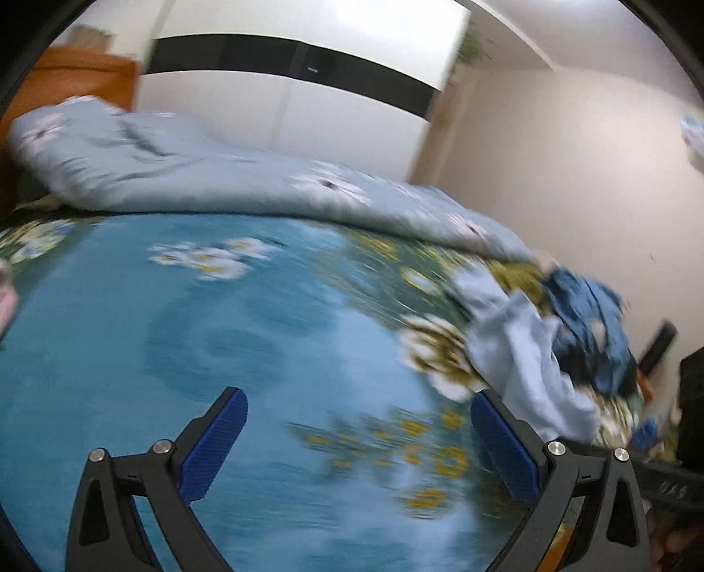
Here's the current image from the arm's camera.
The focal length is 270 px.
Please report the distance between the lens and pixel [368, 255]. In centimetres, please. -> 53.5 cm.
Depth of pixel [290, 231] from the viewer (centimetres)? -> 53.3 cm.
Pixel [328, 126] — depth (centimetres)? -> 146.4 cm.
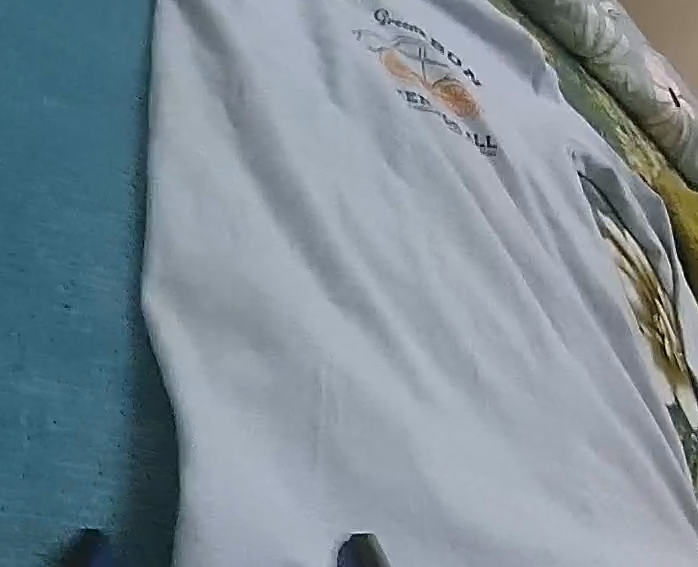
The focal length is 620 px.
Please report the distance between the lens and pixel [632, 441]. In centimetres, please. -> 27.6 cm.
Depth of pixel [647, 98] from the viewer (centimetres)? -> 77.1 cm.
Pixel [488, 52] — depth (centimetres)? -> 43.6 cm.
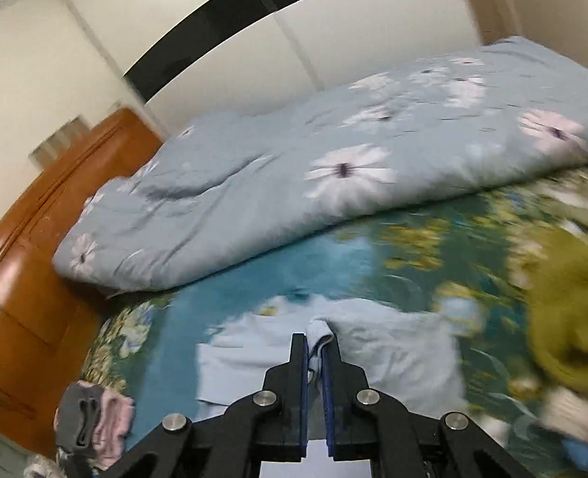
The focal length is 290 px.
Please report the distance between the lens and pixel [545, 370]. In centimetres, please. -> 18.8 cm.
Depth of pixel [262, 262] from the viewer (centimetres)? -> 64.0 cm.
Pixel [541, 171] — depth (centimetres)? -> 36.8 cm.
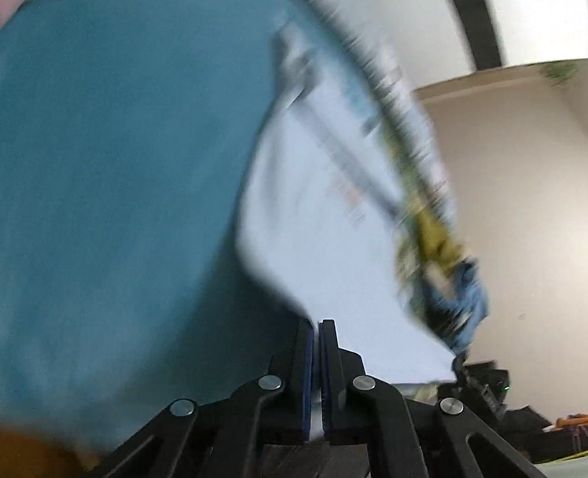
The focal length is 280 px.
Please report the distance between the lens and pixel [478, 56]. In centimetres, please. -> 135.6 cm.
Depth of pixel [291, 88] from the viewer (centimetres)? -> 32.1 cm.
Pixel [301, 432] — depth (centimetres)? -> 6.2 cm.
